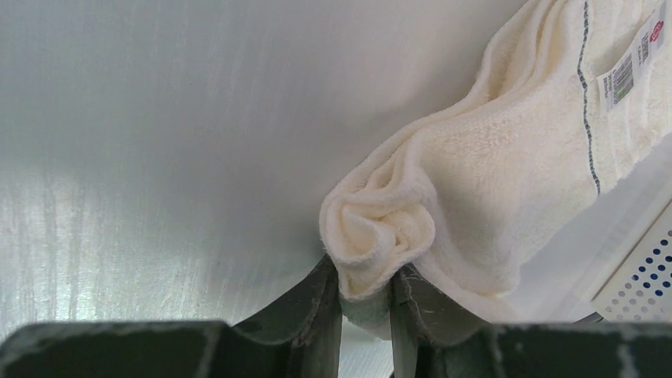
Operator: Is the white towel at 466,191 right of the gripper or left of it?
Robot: Right
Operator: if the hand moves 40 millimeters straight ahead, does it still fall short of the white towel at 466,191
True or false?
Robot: False
